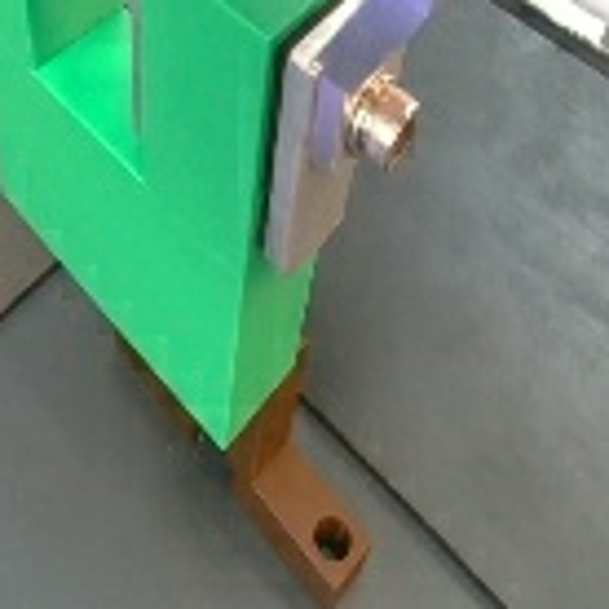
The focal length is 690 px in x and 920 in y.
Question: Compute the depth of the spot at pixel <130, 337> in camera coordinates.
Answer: ~20 cm

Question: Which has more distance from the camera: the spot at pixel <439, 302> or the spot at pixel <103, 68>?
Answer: The spot at pixel <439, 302>

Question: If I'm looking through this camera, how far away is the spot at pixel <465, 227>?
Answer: ~39 cm

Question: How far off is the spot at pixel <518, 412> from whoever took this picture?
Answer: ~39 cm

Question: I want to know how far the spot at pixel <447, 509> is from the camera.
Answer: ~40 cm

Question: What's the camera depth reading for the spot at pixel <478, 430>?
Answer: ~39 cm

